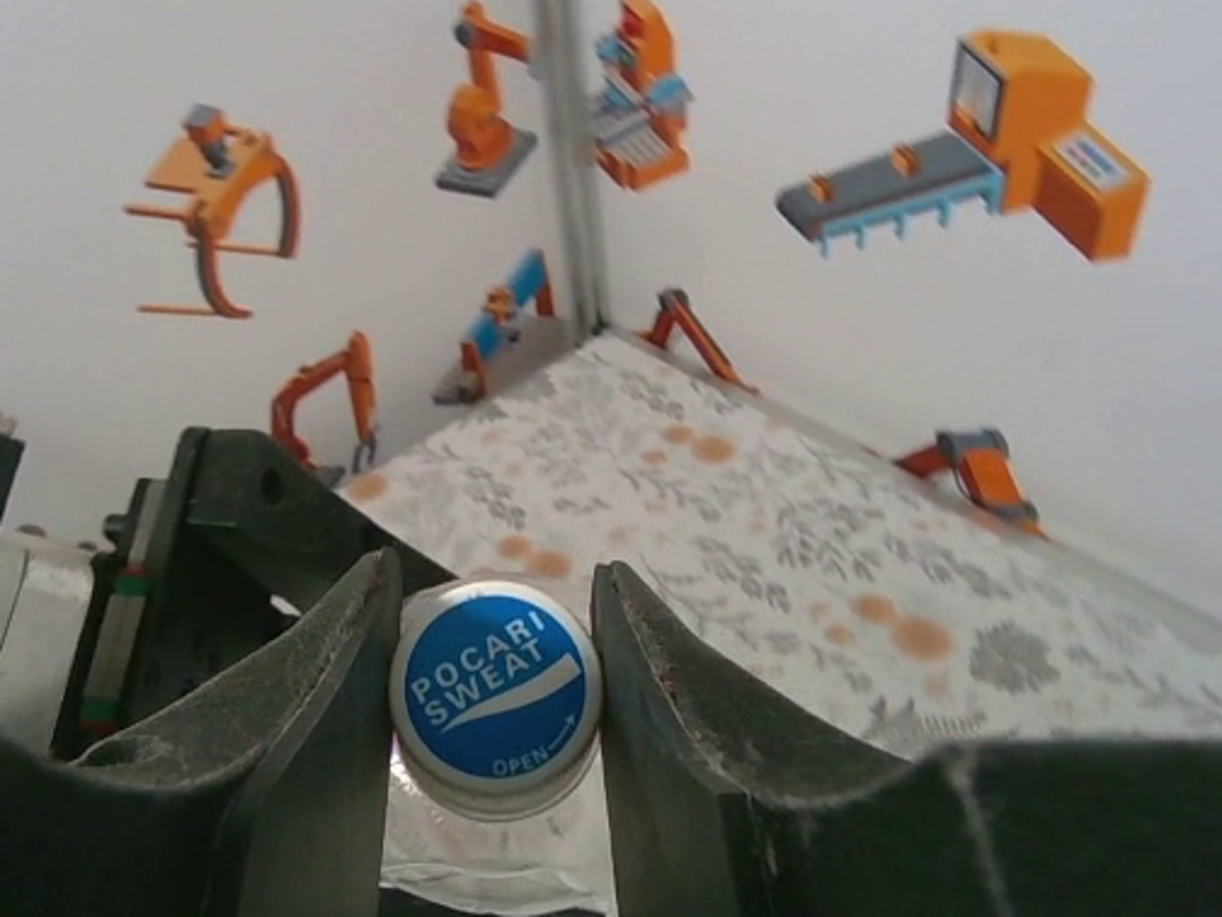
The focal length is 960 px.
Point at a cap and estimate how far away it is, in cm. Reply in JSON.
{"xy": [495, 670], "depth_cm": 12.5}
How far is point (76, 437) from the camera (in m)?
0.81
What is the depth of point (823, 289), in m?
0.84
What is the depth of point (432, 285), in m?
0.98
